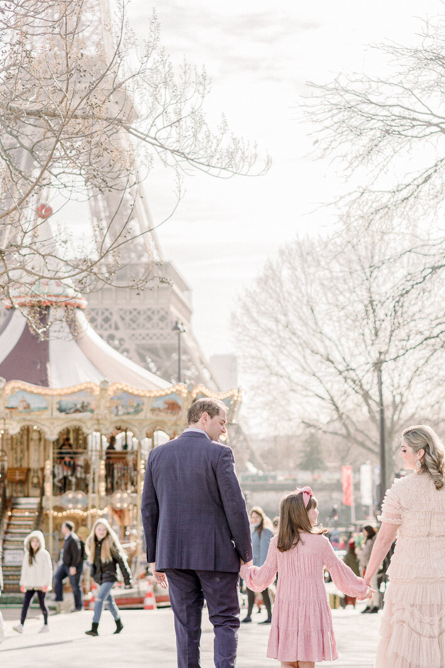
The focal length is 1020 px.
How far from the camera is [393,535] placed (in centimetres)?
589

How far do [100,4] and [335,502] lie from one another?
53.4 metres

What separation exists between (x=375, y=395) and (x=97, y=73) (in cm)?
2177

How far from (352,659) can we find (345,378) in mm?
7068

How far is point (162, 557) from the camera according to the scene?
583cm

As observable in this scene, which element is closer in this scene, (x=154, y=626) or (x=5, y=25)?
(x=5, y=25)

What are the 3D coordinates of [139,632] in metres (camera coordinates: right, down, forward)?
(-1.04, 3.73, 12.69)

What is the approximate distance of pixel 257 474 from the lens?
222 ft

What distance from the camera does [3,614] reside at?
1767 cm

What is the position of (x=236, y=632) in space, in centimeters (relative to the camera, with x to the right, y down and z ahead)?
(8, 169, 575)

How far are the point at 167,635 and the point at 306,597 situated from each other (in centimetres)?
662

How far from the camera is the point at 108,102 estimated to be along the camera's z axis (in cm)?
1089

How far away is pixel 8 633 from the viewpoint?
1394 cm

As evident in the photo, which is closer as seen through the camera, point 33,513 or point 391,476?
point 33,513

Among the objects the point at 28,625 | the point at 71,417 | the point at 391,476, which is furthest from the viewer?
the point at 391,476

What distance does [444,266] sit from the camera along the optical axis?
1291 centimetres

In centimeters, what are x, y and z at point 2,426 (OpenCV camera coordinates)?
(-480, 202, 2237)

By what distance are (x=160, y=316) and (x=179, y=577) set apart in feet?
134

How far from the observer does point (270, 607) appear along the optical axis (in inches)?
564

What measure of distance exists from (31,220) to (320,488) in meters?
61.1

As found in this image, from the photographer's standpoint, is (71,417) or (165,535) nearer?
(165,535)

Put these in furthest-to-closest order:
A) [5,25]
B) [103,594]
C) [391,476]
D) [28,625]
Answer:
[391,476] → [28,625] → [103,594] → [5,25]

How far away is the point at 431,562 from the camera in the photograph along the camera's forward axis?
229 inches
